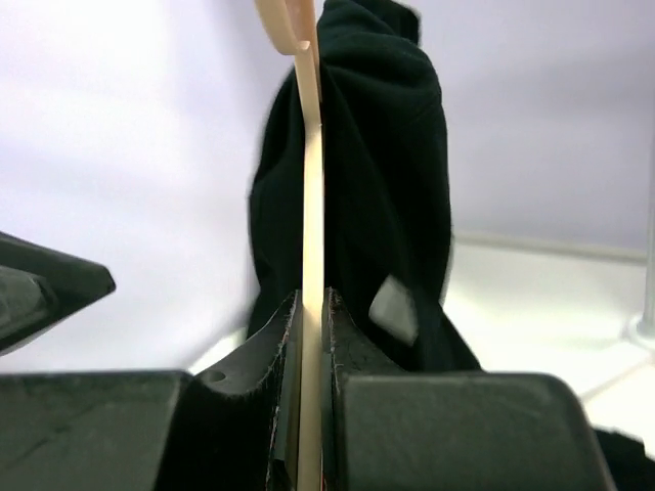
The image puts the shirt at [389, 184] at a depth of 17.3 cm.
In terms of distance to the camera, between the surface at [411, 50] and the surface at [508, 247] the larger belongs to the surface at [508, 247].
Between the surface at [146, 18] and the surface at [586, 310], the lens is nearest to the surface at [586, 310].
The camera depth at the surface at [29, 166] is 57.0 cm.
